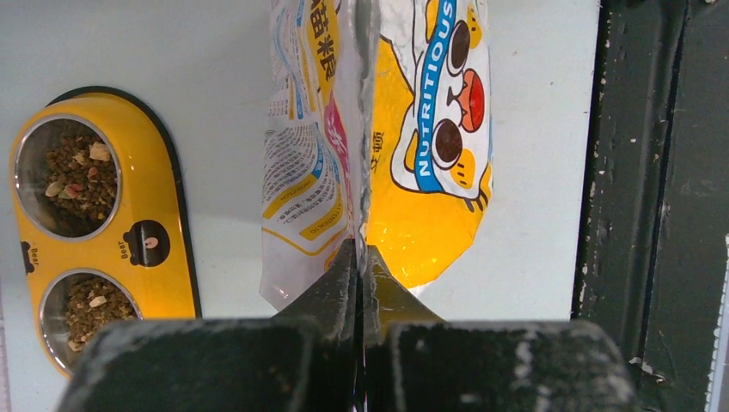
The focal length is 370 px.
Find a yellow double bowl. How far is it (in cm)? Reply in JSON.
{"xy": [132, 252], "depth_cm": 39.6}
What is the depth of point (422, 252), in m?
0.173
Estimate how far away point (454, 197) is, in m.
0.193
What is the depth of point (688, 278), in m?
0.341
